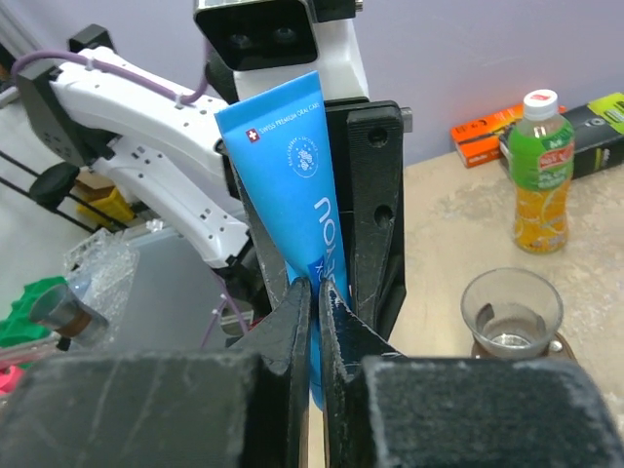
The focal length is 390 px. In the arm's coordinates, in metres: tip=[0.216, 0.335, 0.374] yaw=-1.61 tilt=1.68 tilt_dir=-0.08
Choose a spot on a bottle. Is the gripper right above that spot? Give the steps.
Bottle: at (542, 136)
Going straight down, the gripper lands at: (316, 286)
Offset right in the image ≈ 0.184 m
Offset up in the image ≈ 0.258 m
Image right, in the arm's axes = (cos(yaw), sin(yaw)) = (cos(-1.61), sin(-1.61)) = (-0.039, -0.999)
Image up, in the arm's axes = (-sin(yaw), cos(yaw)) = (0.999, -0.039)
Move = offset right × image right + offset up × image up = 0.184 × (-0.039, -0.999) + 0.258 × (0.999, -0.039) = (0.251, -0.194) m
Target = tip + move = (0.216, 0.335) + (0.251, -0.194) = (0.467, 0.141) m
Distance to move = √(0.251² + (-0.194)²) = 0.317 m
Lined up (within 0.02 m)? 0.317 ≥ 0.02, so no
